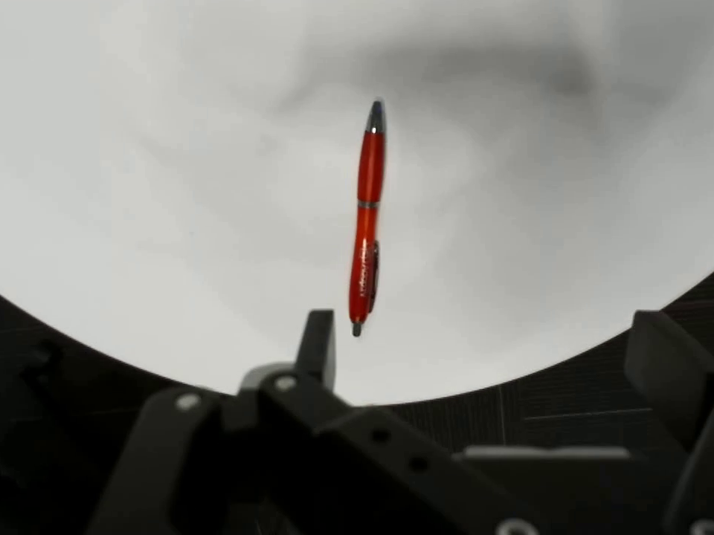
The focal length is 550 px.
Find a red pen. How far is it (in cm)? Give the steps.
Location: (364, 268)
Endpoints: (359, 335), (377, 100)
Span in pixels = √((377 - 359)² + (335 - 100)²) = 236 px
True span ≈ 13.8 cm
Depth = focal length · true span / span in pixels = 550 · 13.8 / 236 = 32.2 cm
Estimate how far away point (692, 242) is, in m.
0.307
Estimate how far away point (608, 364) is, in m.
1.127
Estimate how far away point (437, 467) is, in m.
0.084
